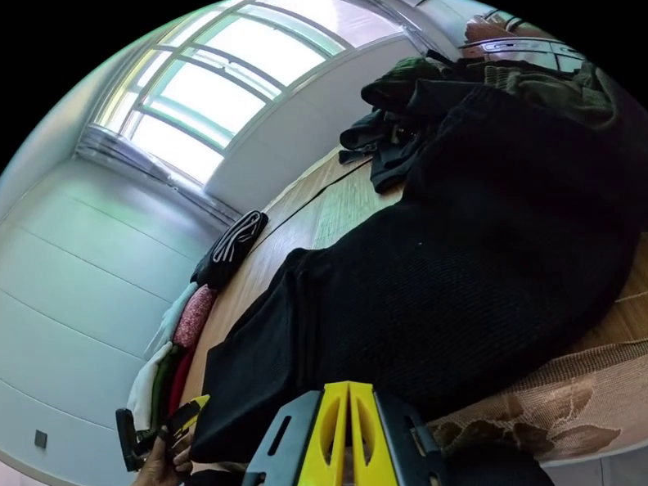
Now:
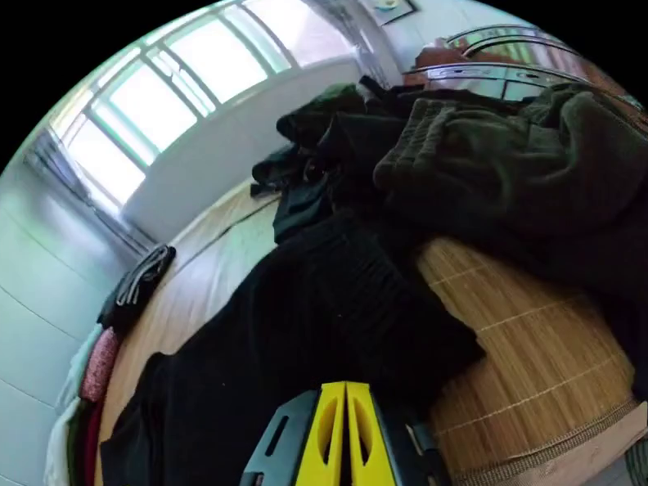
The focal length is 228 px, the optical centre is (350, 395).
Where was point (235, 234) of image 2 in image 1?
[330, 193]
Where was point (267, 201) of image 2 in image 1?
[358, 165]
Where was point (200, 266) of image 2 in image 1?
[297, 222]
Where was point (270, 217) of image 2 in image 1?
[364, 175]
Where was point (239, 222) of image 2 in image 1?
[332, 184]
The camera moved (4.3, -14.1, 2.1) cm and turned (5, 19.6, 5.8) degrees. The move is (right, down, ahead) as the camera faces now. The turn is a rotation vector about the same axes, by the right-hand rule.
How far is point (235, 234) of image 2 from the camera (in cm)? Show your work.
In image 1: (330, 193)
Lens distortion: too large to triangulate
Estimated depth: about 80.8 cm
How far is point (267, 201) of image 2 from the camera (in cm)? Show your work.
In image 1: (358, 165)
Lens distortion: too large to triangulate
Estimated depth: about 83.8 cm
